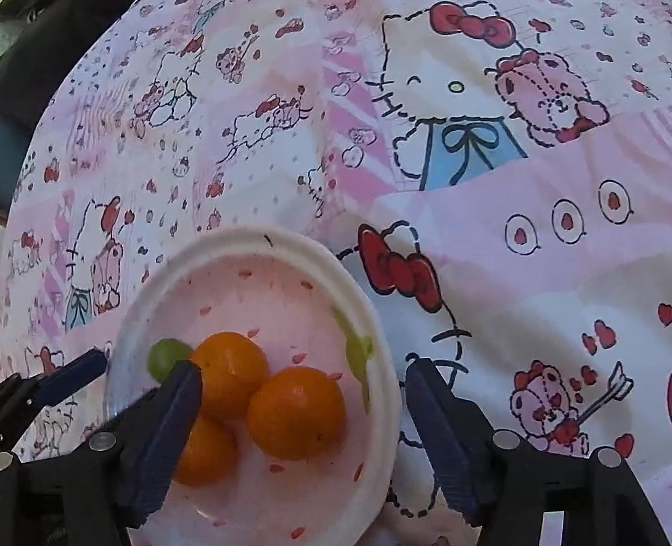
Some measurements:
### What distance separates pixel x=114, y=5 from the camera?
~26.8 inches

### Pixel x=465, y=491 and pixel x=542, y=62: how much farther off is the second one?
~3.2 inches

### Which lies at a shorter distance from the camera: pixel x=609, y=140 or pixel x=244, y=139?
pixel x=609, y=140

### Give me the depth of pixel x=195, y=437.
~6.8 inches

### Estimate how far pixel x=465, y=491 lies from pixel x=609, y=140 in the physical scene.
~5.8 inches

